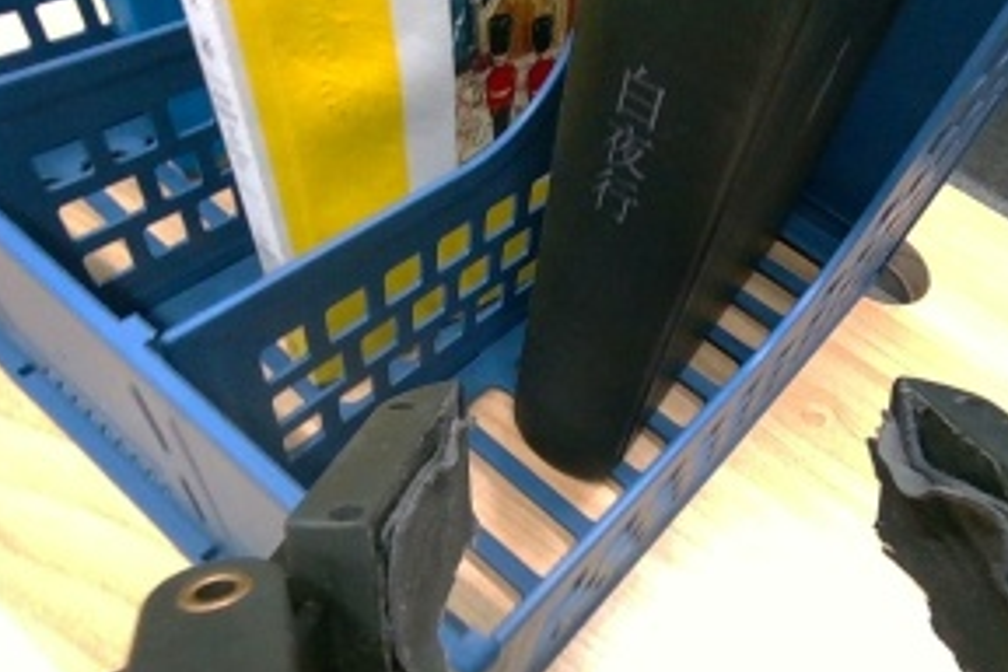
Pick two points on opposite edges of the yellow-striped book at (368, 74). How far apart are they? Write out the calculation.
Real span ≈ 5.9 cm
Edges: (217, 115), (453, 52)
Span in the image = √((453 - 217)² + (115 - 52)²) = 244 px
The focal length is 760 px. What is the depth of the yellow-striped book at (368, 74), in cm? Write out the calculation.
Depth = focal length · real span / span in the image = 760 · 5.9 / 244 = 18.4 cm
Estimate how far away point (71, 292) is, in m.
0.132
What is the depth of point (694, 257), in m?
0.160
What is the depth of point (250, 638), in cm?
6.0
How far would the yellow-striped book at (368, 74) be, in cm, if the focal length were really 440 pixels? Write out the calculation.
Depth = focal length · real span / span in the image = 440 · 5.9 / 244 = 10.6 cm
